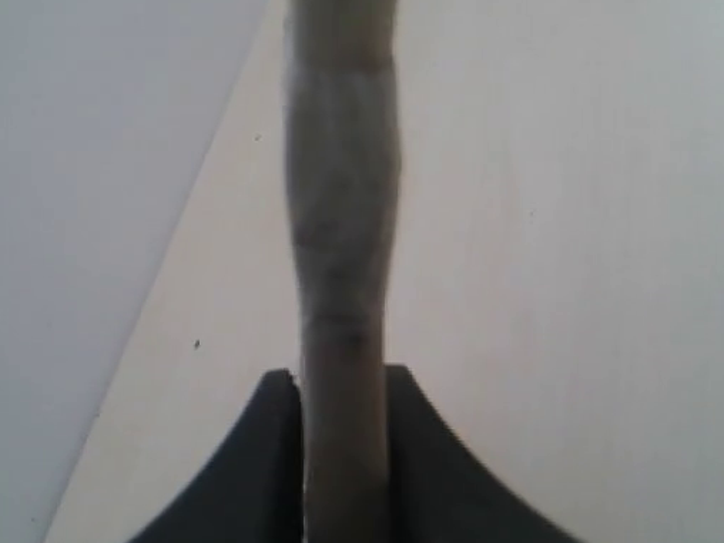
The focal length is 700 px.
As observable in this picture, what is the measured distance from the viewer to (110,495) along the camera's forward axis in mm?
267

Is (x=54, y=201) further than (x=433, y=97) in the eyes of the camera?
Yes

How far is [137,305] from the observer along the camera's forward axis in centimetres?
31.1

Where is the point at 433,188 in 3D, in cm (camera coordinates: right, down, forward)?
(2.4, -2.8, 23.3)

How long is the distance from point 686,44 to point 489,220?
2.77 inches

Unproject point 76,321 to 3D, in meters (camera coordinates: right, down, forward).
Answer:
(-0.118, 0.021, 0.287)

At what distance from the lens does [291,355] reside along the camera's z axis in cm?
23.9

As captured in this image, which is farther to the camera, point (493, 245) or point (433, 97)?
point (433, 97)

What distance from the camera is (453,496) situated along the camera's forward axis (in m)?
0.079

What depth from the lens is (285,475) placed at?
0.089 m

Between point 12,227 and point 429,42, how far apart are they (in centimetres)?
17.9

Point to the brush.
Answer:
(342, 208)

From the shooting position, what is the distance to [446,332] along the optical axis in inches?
7.92

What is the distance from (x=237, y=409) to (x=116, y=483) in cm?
6.4

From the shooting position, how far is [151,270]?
31.8cm

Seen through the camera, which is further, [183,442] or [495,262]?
[183,442]

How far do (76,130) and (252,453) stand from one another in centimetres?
24.1

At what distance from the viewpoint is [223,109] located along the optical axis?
14.30 inches
